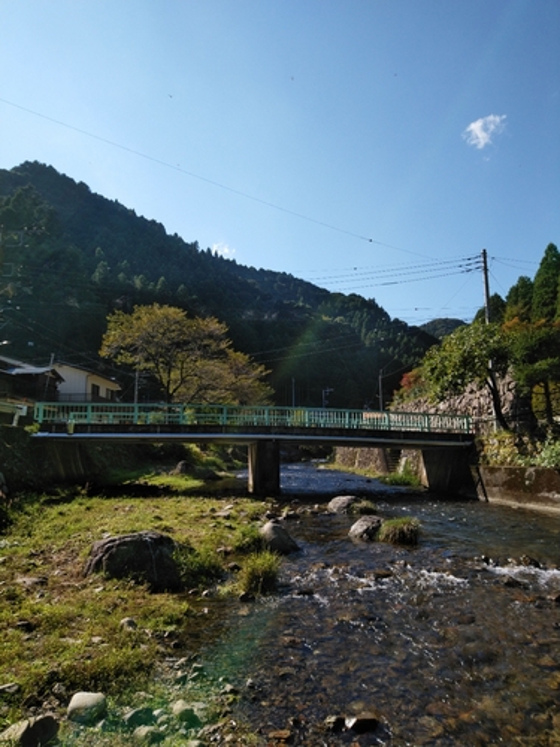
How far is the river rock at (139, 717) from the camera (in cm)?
424.2
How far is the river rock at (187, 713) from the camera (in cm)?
432.6
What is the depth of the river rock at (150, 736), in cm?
395.9
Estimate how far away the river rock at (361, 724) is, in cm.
441.8
